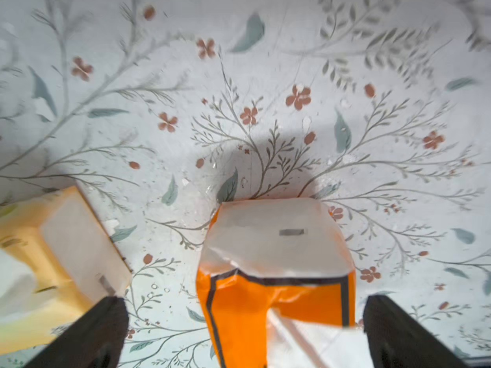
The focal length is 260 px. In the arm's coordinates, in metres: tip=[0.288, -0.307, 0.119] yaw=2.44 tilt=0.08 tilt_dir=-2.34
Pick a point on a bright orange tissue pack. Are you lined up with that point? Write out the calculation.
Bright orange tissue pack: at (274, 258)
Spot straight below the gripper: (251, 172)
Offset right in the picture ≈ 0.012 m
Offset up in the picture ≈ -0.022 m
Picture right, in the arm's axes = (cos(yaw), sin(yaw)) = (cos(2.44), sin(2.44)) = (-0.764, 0.645)
Picture up, in the arm's axes = (-sin(yaw), cos(yaw)) = (-0.645, -0.764)
Move = offset right * picture right + offset up * picture up = 0.012 * (-0.764, 0.645) + (-0.022) * (-0.645, -0.764) = (0.005, 0.025) m
New position = tip + move = (0.288, -0.307) + (0.005, 0.025) = (0.293, -0.282) m
Length of the move = sqrt(0.005^2 + 0.025^2) = 0.025 m
Lined up (within 0.02 m)? 0.025 >= 0.02, so no
